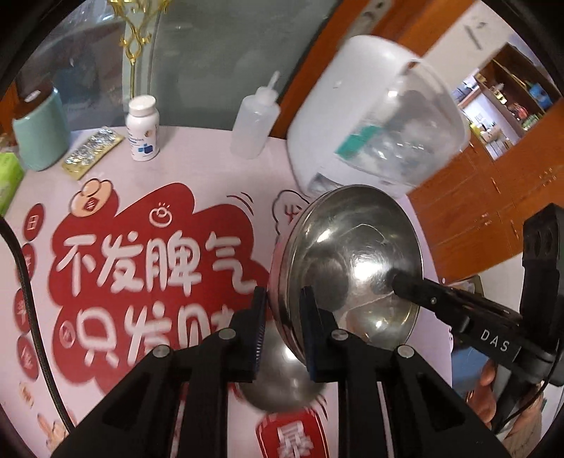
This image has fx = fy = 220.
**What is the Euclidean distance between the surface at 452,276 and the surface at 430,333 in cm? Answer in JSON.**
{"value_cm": 142.7}

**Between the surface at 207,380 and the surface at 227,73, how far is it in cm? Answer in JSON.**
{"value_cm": 42.8}

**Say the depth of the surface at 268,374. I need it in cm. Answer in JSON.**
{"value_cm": 20.4}

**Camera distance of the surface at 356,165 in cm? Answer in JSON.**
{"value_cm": 28.9}

